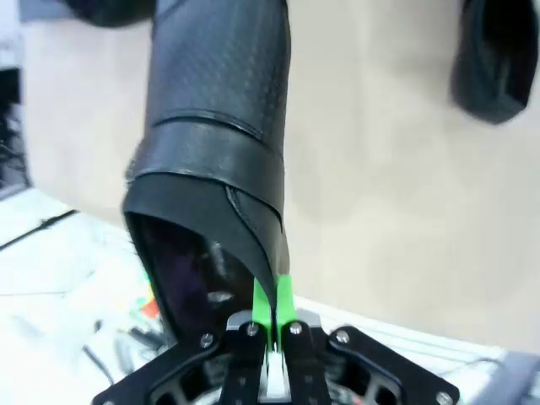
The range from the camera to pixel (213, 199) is 0.10 metres.
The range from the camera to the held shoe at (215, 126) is 0.11 metres.
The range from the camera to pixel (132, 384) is 0.07 metres.
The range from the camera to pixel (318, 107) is 0.32 metres.
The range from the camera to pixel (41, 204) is 1.37 metres.
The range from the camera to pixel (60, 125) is 0.47 metres.
